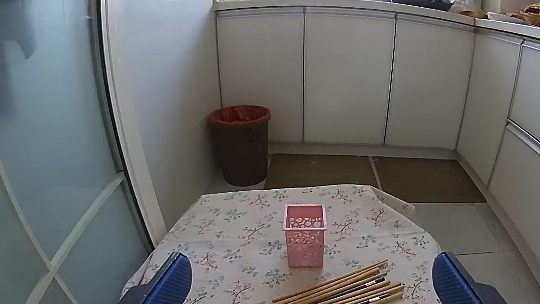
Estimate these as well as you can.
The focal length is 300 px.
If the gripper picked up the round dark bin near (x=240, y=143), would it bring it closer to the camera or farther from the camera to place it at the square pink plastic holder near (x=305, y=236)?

closer

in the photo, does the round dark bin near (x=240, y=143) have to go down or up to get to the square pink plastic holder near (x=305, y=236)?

down

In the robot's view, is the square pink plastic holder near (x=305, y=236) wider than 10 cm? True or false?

false

